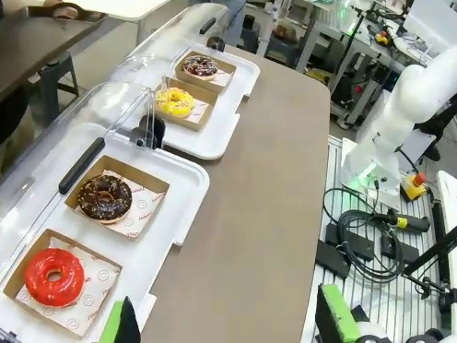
Moving straight at a fixed speed, which of the yellow donut near (173, 100) or the red-glazed donut near (61, 292) would take the camera more seconds to touch?

The yellow donut.

Listing them right to left as the camera sees them, which should I name first, the yellow donut near (173, 100) or the chocolate donut near (103, 196)?

The yellow donut.

To nest the yellow donut near (173, 100) onto the chocolate donut near (103, 196), which horizontal direction must the yellow donut near (173, 100) move as the camera sees it: right or left?

Left.

If this photo were flipped left to right, which half would the red-glazed donut near (61, 292) appear in, left or right?

Right.

Does the red-glazed donut near (61, 292) fail to be farther from the lens than the yellow donut near (173, 100)?

Yes.

With image rows numbered from the top starting at zero, is the row number of the chocolate donut near (103, 196) smaller than that of the red-glazed donut near (61, 292)?

Yes.

